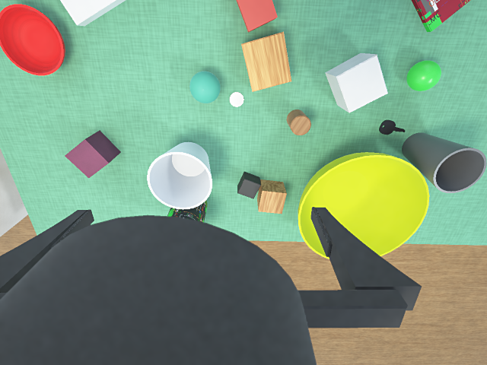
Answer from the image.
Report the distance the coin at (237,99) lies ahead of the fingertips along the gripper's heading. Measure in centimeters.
31.5 cm.
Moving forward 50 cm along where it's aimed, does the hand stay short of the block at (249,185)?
Nope.
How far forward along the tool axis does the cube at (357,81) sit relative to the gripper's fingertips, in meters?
0.265 m.
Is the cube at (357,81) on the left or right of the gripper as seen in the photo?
Right.
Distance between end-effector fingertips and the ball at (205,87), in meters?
0.276 m.
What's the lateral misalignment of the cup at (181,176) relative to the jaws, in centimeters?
Left 8.8 cm.
